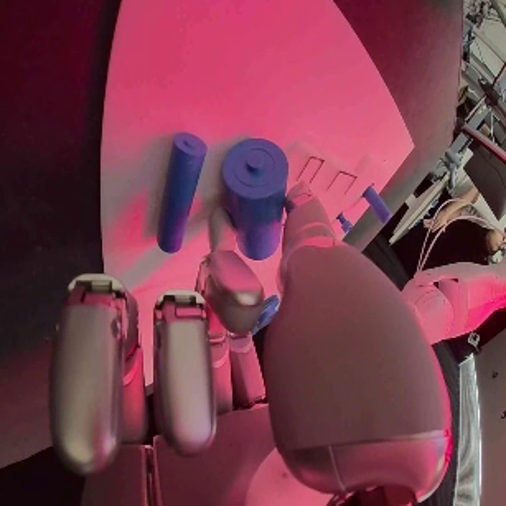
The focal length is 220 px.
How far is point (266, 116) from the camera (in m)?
0.102
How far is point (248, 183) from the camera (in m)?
0.105
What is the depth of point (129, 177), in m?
0.079
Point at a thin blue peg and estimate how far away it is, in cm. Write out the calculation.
Position in the image: (180, 190)
Edge pixels: (166, 252), (192, 135)
Apparent size = sqrt((192 - 166)^2 + (252 - 135)^2) = 120 px
Physical size ≈ 4.8 cm
Depth = focal length * physical size / apparent size = 220 * 4.8 / 120 = 8.8 cm
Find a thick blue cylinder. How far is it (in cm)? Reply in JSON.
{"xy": [256, 190], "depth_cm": 10.5}
